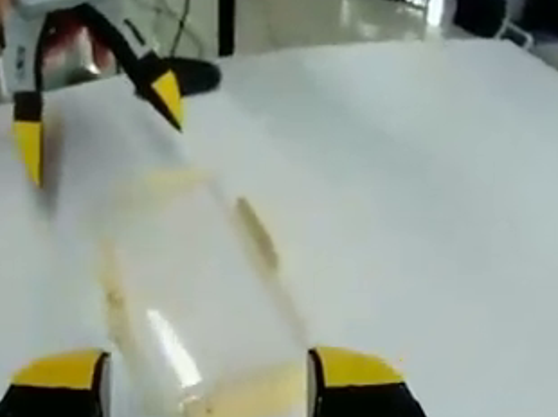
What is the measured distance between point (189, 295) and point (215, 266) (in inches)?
1.12

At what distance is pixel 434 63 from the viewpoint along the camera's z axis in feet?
1.944

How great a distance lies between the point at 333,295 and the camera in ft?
0.829

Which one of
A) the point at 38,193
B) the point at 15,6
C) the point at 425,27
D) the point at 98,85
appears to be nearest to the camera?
the point at 15,6

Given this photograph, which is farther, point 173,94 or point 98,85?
point 98,85

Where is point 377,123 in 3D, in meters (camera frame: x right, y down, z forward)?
(0.114, -0.094, 0.419)

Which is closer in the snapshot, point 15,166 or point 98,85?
point 15,166

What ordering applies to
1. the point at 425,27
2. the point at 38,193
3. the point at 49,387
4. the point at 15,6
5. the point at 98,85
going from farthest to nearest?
1. the point at 425,27
2. the point at 98,85
3. the point at 38,193
4. the point at 15,6
5. the point at 49,387

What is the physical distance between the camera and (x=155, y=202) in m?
0.290

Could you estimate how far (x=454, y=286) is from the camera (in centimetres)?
26.8

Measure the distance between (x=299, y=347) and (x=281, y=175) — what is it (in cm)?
15.9

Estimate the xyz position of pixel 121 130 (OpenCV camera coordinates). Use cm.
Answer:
(-15.7, -7.8, 35.2)

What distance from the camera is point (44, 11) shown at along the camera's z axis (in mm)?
204

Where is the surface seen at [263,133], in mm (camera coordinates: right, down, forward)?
(-14, -74, 375)

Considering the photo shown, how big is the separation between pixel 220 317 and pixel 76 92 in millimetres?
340

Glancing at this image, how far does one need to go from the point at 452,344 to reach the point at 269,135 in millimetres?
255

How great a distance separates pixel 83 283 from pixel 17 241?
0.235 feet

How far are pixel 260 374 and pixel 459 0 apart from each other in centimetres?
426.0

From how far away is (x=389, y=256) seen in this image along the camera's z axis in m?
0.283

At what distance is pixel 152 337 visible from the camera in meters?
0.212

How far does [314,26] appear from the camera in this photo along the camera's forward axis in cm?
285.0

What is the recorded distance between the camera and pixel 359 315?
0.244 metres

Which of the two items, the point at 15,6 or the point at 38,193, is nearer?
the point at 15,6
